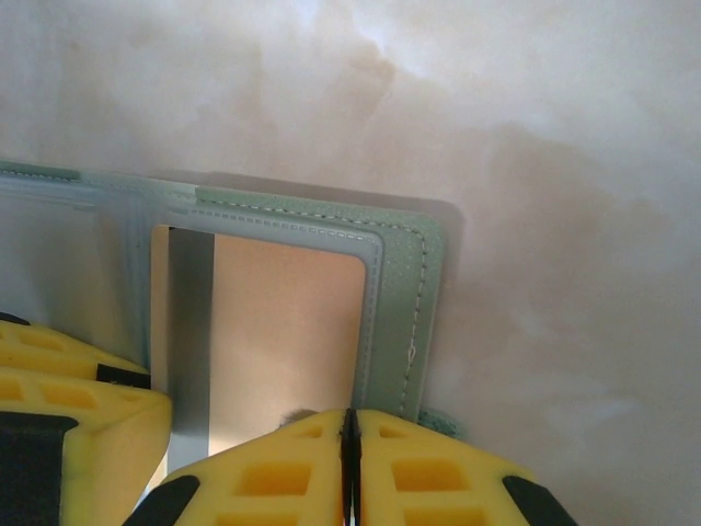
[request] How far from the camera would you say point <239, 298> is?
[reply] I'd estimate 10.1 centimeters.
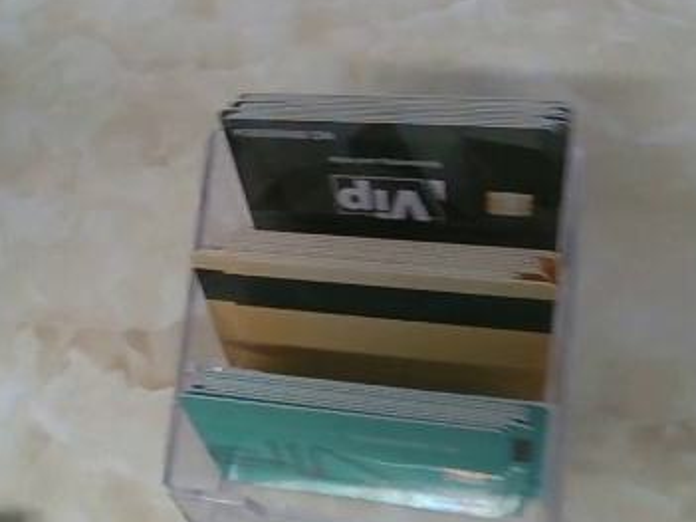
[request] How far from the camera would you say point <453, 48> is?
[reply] I'd estimate 28.9 centimeters.
